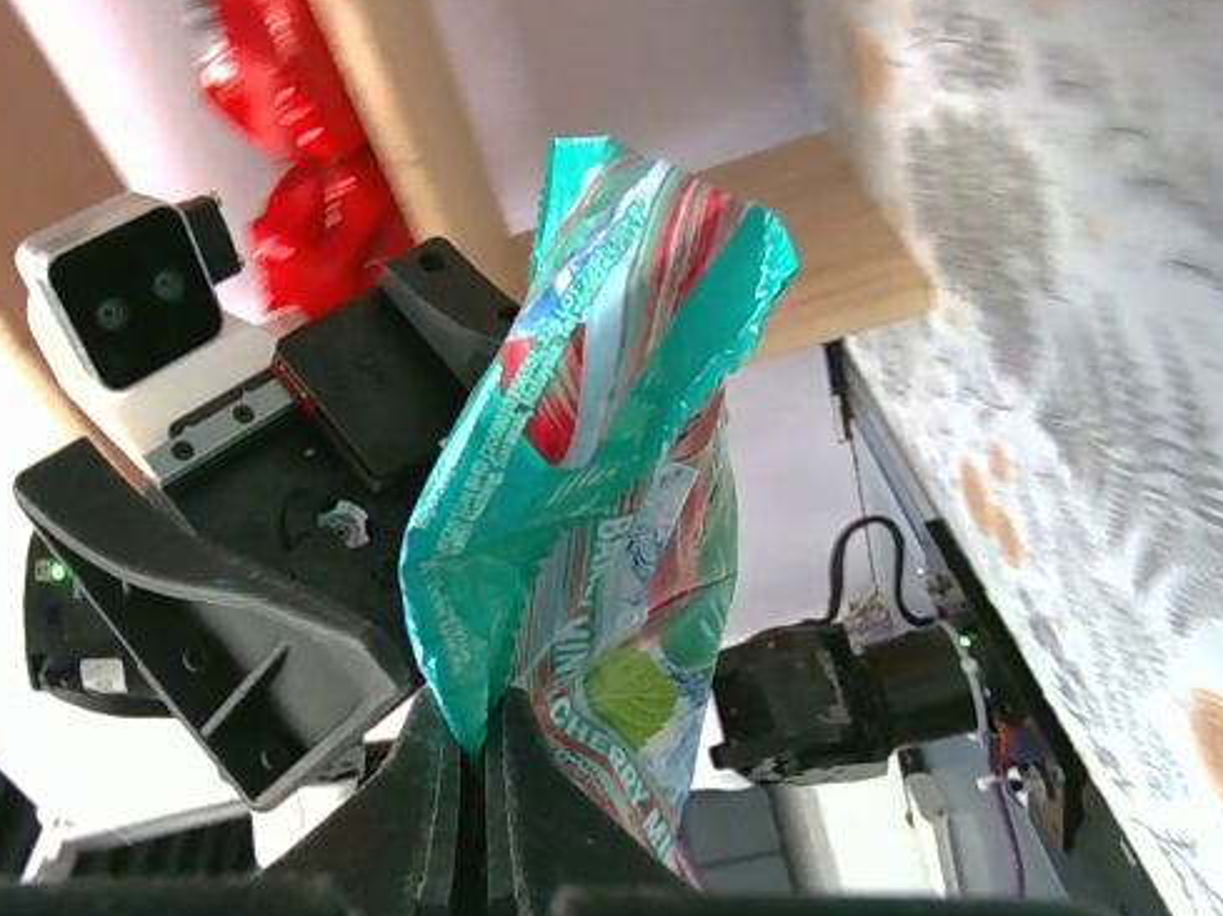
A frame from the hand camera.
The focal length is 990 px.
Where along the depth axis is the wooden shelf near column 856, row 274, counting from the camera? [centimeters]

48.2

